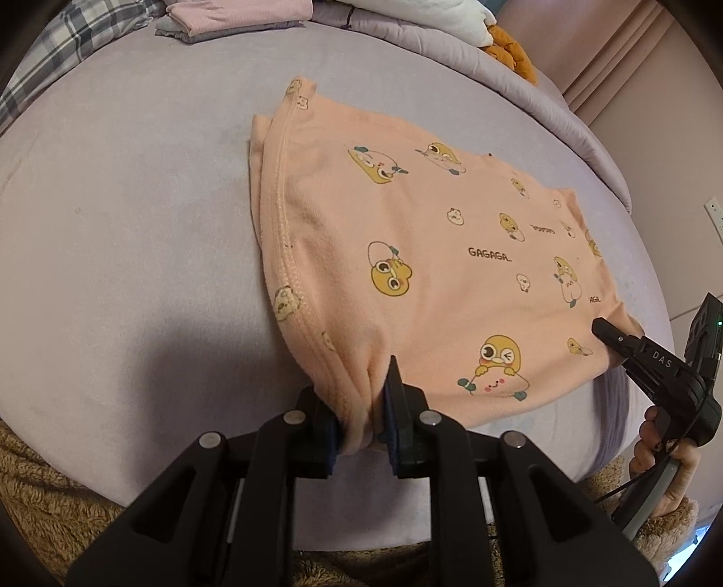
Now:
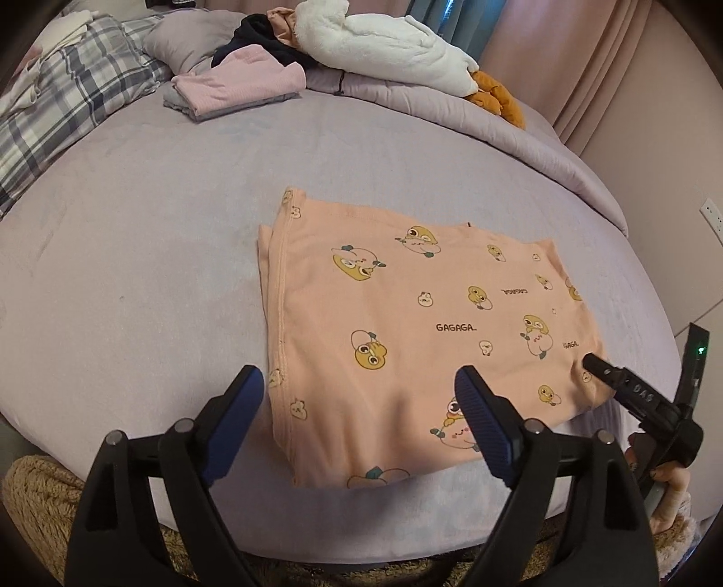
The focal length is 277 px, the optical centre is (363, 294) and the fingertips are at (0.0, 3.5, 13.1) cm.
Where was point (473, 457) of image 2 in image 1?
[516, 409]
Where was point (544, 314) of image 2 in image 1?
[571, 261]
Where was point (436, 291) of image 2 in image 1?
[465, 210]
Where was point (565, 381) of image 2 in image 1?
[591, 336]
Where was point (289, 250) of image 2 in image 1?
[293, 139]
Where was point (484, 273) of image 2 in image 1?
[511, 204]
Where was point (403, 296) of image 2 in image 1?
[430, 209]
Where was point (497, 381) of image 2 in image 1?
[531, 325]
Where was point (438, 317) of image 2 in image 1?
[469, 239]
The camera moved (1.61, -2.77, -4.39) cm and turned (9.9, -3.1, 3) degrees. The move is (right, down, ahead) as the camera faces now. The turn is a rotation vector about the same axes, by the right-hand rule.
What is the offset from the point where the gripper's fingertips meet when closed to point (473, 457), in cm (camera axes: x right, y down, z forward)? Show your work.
Match in image 1: (516, 409)
Lens distortion: noticeable, but triangulation still works here
With the camera's turn undone = (516, 409) rotated by (-9.9, 3.1, -3) degrees = (560, 465)
Disparity in x = 560 - 473 = 87 px
Pixels from centre = 560 - 363 = 197 px
Depth = (focal length * move right - pixels from centre * move ahead) / disparity = (277 * 1.61 - 197 * (-4.39)) / 87 = (445.97 - (-864.83)) / 87 = 1310.8 / 87 = 15.1 cm
Right of the camera: about 7.4 cm
Down from the camera: about 10.9 cm
From the fingertips = (right, down, depth) - fingertips = (7.4, 10.9, 15.1) - (0.0, 3.5, 13.1) = (7.4, 7.4, 2.0) cm
Between the fingers? no
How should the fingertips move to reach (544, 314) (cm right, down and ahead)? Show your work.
Match in image 1: (571, 261)
Lens distortion: too large to triangulate
Depth: about 23.9 cm
Right of the camera: about 18.6 cm
Down from the camera: about 2.0 cm
From the fingertips = (right, down, depth) - fingertips = (18.6, 2.0, 23.9) - (0.0, 3.5, 13.1) = (18.6, -1.5, 10.8) cm
Between the fingers? no
